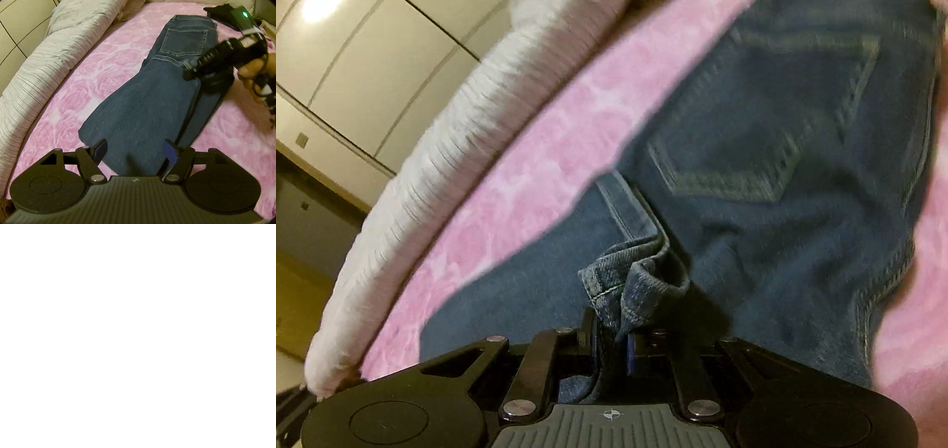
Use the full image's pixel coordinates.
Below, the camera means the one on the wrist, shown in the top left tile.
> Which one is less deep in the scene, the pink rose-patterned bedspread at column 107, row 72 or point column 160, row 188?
Point column 160, row 188 is nearer.
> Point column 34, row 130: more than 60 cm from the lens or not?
no
